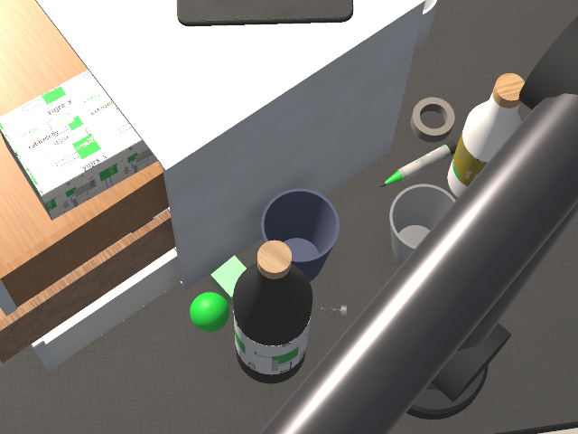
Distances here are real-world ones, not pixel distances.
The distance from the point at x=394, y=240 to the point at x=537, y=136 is 0.48 m.
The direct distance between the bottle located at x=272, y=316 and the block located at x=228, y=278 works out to 0.21 m.
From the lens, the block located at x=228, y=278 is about 1.39 m away.
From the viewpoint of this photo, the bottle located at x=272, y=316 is 1.19 m away.
